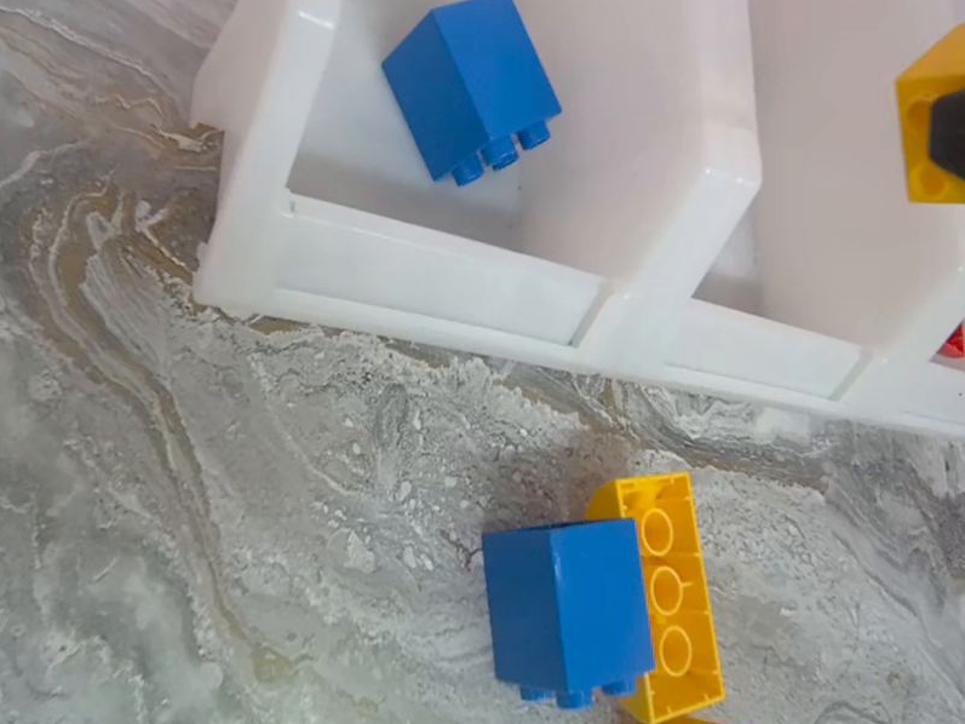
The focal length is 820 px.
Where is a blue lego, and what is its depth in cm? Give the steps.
Location: (466, 74)
Edge pixels: (404, 118), (538, 58)
Span in pixels = sqrt((538 - 404)**2 + (118 - 58)**2) = 147 px
Actual span ~ 4.3 cm
Depth = focal length * actual span / span in pixels = 820 * 4.3 / 147 = 24.0 cm
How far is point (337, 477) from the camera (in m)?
0.219
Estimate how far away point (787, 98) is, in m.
0.336
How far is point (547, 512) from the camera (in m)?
0.254
